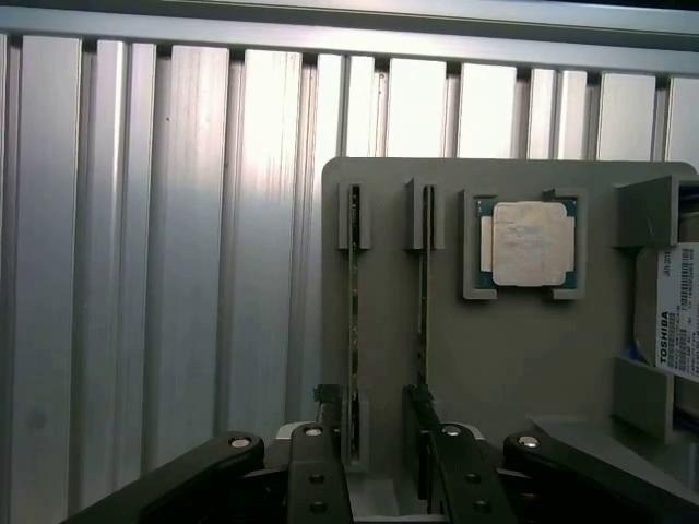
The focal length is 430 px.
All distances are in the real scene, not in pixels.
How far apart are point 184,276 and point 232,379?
62mm

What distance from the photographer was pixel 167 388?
237 millimetres

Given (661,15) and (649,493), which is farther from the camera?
(661,15)

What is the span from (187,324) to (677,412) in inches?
9.81

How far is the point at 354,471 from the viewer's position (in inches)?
8.32

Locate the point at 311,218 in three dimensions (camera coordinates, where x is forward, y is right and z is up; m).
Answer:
(0.237, -0.020, 0.027)

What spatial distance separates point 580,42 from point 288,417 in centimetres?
26.7

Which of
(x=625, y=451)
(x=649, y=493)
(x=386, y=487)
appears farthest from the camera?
(x=386, y=487)

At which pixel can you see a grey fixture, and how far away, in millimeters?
(514, 361), 233 millimeters

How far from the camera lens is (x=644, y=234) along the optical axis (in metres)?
0.212

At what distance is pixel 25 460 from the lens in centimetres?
23.6

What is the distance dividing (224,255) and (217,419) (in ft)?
0.298

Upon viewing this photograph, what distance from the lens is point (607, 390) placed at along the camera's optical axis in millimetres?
235

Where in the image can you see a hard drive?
[671,318]

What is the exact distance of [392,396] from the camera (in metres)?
0.230

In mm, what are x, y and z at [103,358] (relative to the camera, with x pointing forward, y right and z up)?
(236, -135, -50)

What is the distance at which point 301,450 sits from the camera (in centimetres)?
9.6

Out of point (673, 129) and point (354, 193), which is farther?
point (673, 129)

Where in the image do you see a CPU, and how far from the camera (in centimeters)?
(530,242), 21.9 centimeters

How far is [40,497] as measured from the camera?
9.33 inches
